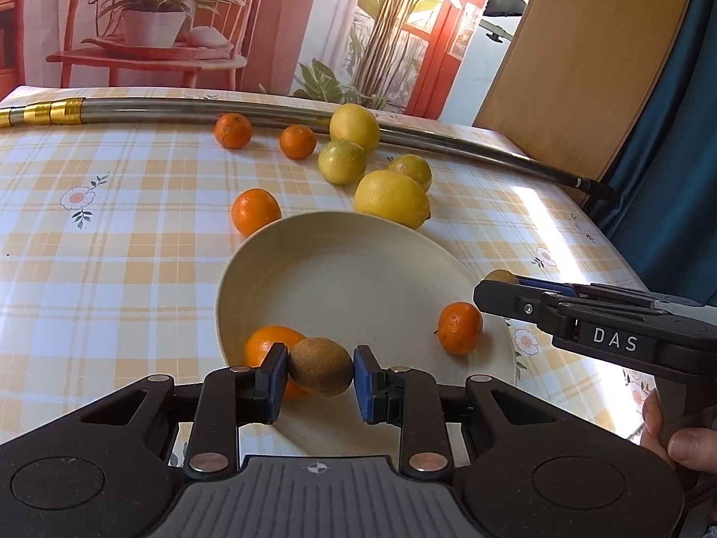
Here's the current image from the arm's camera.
Given the location of the orange at pixel (254, 209), the move that brings the cream plate at pixel (351, 279) there in camera terms is 6.8 centimetres to the left, 4.9 centimetres up and 0.6 centimetres back.
Judged by distance to the camera, the cream plate at pixel (351, 279) versus the kiwi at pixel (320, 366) is farther.
Horizontal move in the image needed to bring the orange at pixel (254, 209) to the big lemon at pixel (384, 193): right.
